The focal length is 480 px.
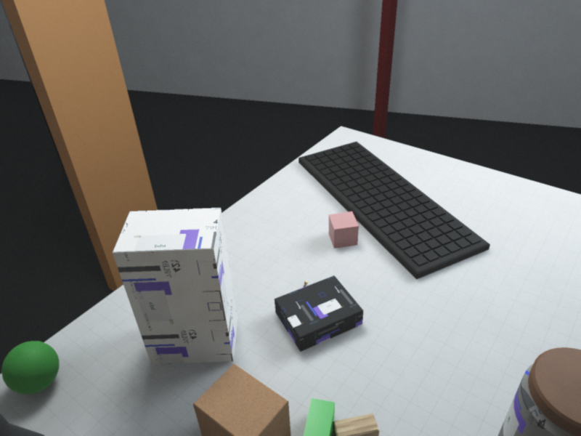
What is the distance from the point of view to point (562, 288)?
0.642 metres

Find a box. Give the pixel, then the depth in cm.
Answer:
(179, 284), 49.2 cm

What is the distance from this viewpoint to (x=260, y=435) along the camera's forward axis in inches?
16.91

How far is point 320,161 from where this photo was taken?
898 mm

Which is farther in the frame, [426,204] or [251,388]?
[426,204]

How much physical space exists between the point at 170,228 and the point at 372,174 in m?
0.461

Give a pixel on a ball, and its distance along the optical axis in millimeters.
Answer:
[30, 367], 515 millimeters

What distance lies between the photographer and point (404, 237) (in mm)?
714

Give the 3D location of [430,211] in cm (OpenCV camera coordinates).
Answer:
(21.9, -1.0, 75.8)

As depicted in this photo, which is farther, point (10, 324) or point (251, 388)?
point (10, 324)

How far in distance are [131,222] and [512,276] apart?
1.644ft

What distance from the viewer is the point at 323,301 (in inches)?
23.71

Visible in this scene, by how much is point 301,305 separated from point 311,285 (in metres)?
0.036

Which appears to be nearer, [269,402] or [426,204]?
[269,402]

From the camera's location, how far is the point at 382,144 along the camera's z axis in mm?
970

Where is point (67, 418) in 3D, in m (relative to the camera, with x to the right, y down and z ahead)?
(-0.239, 0.215, 0.520)

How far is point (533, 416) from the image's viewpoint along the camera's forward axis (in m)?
0.370

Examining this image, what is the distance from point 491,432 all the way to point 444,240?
283 mm

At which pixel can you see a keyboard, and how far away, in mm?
(393, 209), 766 mm

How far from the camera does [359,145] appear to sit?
3.066ft
